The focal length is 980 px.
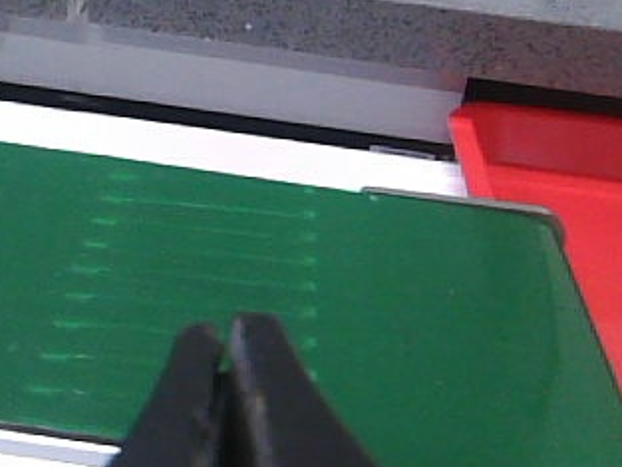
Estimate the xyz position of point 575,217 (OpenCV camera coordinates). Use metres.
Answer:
(0.139, -0.009, 0.537)

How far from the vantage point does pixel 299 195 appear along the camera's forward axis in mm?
376

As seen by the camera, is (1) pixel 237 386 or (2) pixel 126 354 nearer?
(1) pixel 237 386

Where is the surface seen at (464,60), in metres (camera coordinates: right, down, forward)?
(0.082, -0.093, 0.530)

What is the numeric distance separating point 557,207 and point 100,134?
0.253m

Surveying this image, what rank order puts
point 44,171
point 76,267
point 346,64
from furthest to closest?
point 346,64 > point 44,171 > point 76,267

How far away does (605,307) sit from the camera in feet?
1.541

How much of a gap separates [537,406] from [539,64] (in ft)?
0.908

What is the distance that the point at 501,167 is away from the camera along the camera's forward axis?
57.0 cm

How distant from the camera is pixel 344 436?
0.089m

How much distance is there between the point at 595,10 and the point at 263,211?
273 millimetres

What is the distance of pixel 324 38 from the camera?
52.5 cm

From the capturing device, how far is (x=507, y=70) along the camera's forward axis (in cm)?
53.2

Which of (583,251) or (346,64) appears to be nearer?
(583,251)

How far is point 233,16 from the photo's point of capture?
20.50 inches

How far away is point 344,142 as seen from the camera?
0.577 meters

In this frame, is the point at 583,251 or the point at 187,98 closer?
the point at 583,251

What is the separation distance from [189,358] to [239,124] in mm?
477

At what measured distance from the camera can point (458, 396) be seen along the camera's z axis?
0.296 meters

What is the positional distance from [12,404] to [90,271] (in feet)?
0.209

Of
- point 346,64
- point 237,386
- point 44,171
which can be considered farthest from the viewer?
point 346,64

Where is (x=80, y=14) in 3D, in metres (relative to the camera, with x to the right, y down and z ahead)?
(-0.127, -0.120, 0.524)

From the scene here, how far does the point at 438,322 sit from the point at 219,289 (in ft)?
0.232
